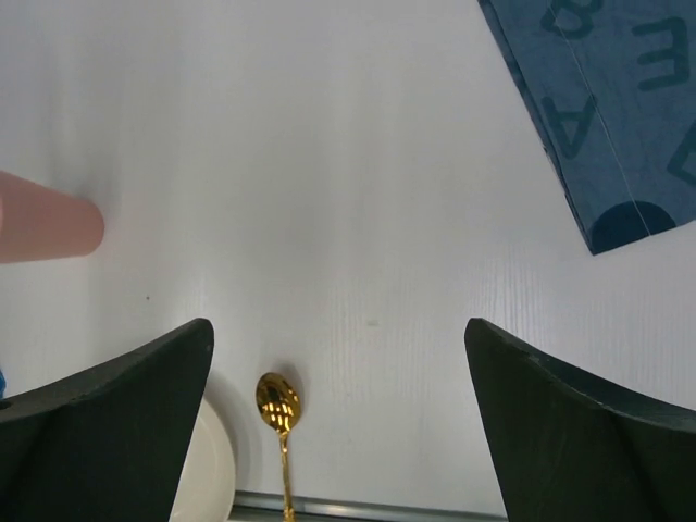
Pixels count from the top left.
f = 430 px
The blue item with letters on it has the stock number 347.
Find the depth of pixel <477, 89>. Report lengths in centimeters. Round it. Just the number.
39
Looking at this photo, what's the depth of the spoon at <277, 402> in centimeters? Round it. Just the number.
40
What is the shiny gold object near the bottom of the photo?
It is a spoon.
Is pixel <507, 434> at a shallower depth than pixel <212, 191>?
yes
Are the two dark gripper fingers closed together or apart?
The gripper fingers are apart, with a wide gap between them.
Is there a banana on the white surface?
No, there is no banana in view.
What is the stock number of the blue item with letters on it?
347
